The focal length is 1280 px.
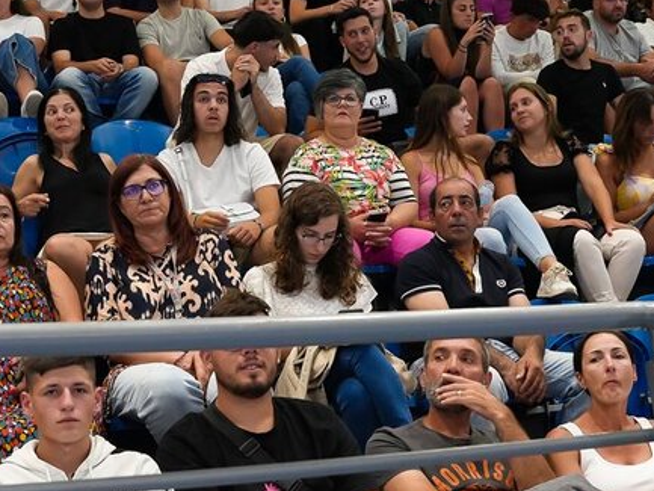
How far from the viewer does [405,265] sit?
148 inches

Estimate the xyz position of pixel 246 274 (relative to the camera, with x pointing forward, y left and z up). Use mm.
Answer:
(3678, 230, -82)

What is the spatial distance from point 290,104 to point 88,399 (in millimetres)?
3068

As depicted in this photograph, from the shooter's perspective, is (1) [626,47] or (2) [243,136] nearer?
(2) [243,136]

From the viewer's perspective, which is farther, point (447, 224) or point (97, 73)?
point (97, 73)

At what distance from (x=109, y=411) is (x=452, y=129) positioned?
6.86 feet

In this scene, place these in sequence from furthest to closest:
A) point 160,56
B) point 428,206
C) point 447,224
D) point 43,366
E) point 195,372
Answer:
point 160,56, point 428,206, point 447,224, point 195,372, point 43,366

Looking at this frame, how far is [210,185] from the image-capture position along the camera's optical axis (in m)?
4.19

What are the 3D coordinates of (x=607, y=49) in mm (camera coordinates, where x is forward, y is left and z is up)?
(6670, -1474, 1031)

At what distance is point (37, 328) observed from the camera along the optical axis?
1100 millimetres

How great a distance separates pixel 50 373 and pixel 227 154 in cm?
192

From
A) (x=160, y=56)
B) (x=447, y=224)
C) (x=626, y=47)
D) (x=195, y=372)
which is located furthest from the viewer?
(x=626, y=47)

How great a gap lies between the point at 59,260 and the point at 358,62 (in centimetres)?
225

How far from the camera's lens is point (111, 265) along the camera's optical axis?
135 inches

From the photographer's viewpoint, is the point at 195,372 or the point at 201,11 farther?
the point at 201,11

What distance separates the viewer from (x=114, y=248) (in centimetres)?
347

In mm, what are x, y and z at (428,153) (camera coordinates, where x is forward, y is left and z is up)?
(4658, -369, 337)

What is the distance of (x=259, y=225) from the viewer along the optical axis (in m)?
4.01

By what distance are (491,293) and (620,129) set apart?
4.28 feet

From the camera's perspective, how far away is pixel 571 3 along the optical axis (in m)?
7.32

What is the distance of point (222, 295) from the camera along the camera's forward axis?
3.14 m

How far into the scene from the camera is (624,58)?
672 cm

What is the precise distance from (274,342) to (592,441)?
1.22 ft
